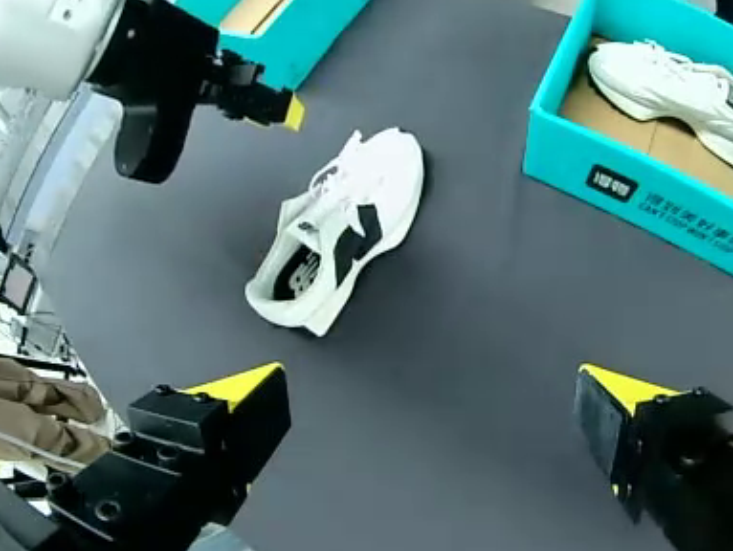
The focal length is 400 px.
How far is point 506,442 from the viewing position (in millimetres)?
422

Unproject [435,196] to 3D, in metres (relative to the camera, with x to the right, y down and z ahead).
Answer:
(0.089, -0.103, 0.511)

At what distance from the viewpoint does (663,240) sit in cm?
40.4

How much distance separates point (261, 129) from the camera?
2.068 feet

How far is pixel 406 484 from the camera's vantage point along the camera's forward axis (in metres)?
0.447

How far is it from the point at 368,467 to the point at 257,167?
0.468 meters

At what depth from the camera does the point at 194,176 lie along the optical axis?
65.7 cm

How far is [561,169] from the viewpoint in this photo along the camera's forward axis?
41.6cm

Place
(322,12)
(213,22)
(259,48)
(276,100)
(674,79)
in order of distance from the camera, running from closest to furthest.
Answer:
(276,100) < (674,79) < (259,48) < (322,12) < (213,22)

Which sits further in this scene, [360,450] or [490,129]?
[490,129]

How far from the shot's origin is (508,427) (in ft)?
1.395

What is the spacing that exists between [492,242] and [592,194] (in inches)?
5.44

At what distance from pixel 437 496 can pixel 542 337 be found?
0.233 metres

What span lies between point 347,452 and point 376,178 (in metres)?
0.343

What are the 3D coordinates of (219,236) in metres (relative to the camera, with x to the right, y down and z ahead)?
(-0.235, -0.056, 0.607)

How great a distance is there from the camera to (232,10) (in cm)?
76.0

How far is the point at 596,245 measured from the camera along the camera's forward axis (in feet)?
1.420

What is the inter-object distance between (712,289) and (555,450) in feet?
0.936

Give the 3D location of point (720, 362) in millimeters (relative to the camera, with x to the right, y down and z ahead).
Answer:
(428, 128, 349)

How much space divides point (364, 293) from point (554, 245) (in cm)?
24.4

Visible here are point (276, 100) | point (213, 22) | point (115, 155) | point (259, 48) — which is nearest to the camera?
point (115, 155)

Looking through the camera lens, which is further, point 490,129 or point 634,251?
point 490,129

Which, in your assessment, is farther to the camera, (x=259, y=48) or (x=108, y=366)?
(x=108, y=366)
